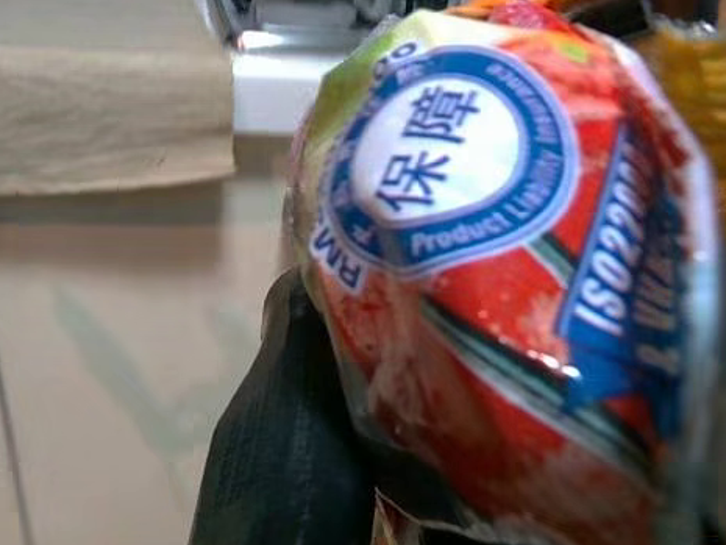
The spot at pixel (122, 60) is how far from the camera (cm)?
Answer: 31.4 cm
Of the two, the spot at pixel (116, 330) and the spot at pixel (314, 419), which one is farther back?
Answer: The spot at pixel (116, 330)
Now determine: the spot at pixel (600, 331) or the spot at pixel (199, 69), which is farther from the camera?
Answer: The spot at pixel (199, 69)
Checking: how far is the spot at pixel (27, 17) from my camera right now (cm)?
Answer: 36.7 cm
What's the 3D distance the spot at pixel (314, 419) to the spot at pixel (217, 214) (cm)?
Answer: 33.5 cm
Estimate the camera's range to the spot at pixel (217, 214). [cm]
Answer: 38.3 cm
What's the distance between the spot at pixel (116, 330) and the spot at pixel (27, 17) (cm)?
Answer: 20.4 cm
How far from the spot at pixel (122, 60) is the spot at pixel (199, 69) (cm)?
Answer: 3.9 cm
